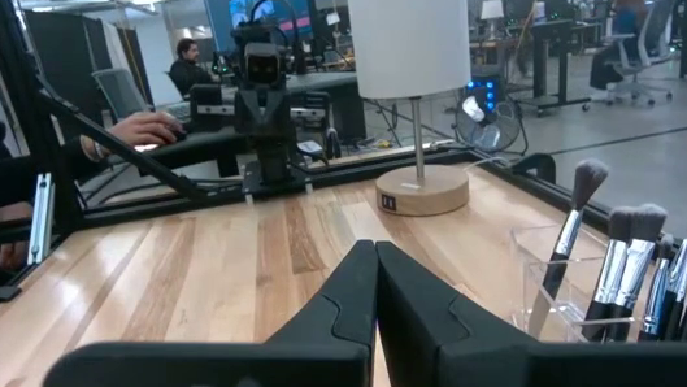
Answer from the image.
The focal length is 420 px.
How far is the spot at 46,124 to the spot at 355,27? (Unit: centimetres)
50.6 cm

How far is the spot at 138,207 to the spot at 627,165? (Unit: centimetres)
328.4 cm

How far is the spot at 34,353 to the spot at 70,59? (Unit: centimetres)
356.1 cm

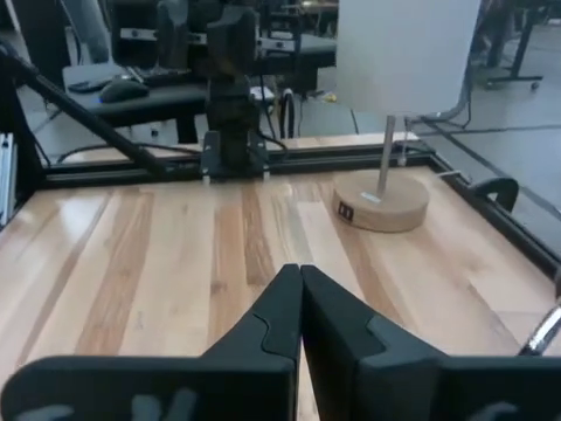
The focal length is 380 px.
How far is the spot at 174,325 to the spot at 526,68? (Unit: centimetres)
569.6 cm

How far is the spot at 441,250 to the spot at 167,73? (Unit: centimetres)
82.0 cm

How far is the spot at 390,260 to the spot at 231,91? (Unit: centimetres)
36.2 cm

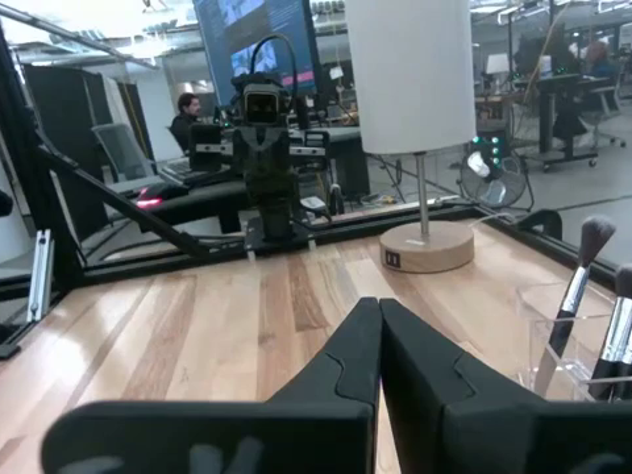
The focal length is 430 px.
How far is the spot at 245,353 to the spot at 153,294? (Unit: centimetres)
26.6 cm

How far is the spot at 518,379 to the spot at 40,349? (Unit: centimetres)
54.9 cm

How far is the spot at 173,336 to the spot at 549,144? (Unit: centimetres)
491.1 cm

